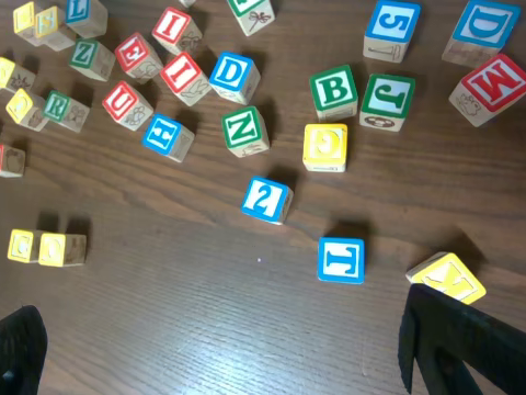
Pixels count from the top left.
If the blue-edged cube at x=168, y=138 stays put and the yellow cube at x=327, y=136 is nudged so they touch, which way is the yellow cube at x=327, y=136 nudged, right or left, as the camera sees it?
Left
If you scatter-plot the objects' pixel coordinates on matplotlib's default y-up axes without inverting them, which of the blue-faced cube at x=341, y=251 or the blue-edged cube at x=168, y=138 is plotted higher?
The blue-faced cube
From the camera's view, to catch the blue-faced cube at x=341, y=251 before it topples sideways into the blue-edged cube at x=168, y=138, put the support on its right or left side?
Left
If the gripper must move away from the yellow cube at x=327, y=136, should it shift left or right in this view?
Left
